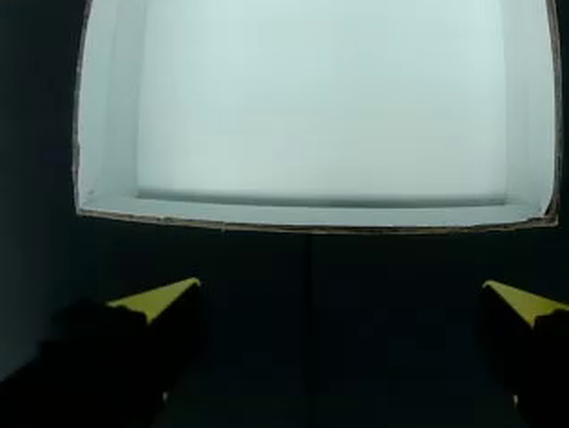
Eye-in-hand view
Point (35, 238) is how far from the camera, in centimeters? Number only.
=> 42.0
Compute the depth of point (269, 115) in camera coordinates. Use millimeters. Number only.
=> 345
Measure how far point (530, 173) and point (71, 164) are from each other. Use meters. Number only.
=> 0.467
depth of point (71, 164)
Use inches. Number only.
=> 15.4
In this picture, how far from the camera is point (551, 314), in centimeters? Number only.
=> 7.2
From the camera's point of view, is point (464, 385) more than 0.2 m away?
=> yes
